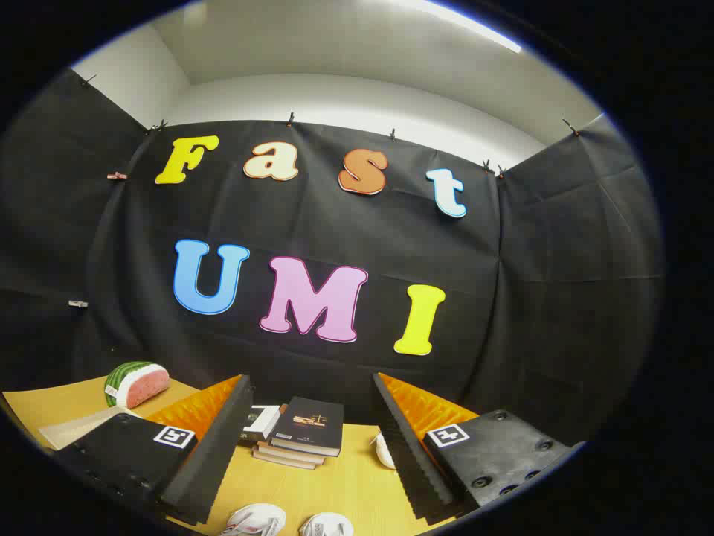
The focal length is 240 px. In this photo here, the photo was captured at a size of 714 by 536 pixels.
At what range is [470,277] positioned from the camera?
3.252 feet

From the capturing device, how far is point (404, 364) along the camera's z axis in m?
0.894

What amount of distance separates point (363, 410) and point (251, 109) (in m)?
1.811

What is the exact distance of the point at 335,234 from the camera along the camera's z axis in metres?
0.920

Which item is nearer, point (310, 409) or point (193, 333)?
point (310, 409)

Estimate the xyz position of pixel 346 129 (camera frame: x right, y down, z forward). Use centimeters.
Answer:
(-1.6, -77.9, 101.6)

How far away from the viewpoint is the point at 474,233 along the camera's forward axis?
102.7cm

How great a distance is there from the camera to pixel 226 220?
865 mm

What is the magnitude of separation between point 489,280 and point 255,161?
1210 mm

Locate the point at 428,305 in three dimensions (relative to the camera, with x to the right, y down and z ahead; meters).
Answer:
(0.289, 0.168, 0.943)

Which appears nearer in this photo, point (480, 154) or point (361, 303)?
point (361, 303)

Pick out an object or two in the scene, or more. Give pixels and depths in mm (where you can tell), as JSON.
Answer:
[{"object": "toy watermelon slice", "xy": [137, 383], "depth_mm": 400}, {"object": "wooden table", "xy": [346, 484]}]

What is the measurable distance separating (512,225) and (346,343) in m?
0.975

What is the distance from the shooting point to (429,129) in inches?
44.48

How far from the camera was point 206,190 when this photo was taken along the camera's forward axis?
0.871 metres

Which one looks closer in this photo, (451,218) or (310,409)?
(310,409)

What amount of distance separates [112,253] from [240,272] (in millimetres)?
720

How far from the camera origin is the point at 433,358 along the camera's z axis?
91.7 cm
